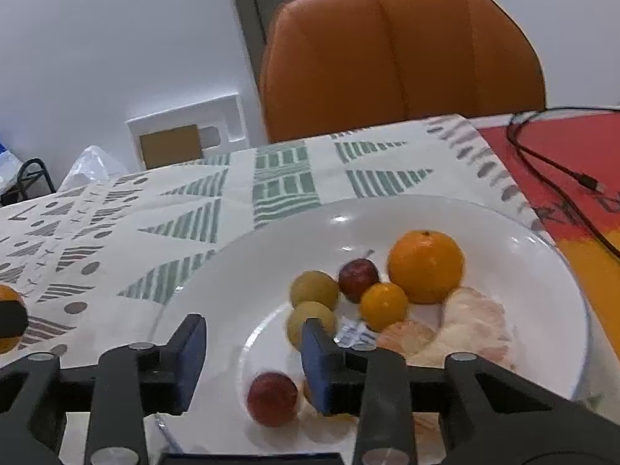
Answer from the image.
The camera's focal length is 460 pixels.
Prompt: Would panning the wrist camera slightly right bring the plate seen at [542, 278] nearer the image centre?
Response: yes

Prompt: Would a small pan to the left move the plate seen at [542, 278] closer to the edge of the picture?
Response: yes

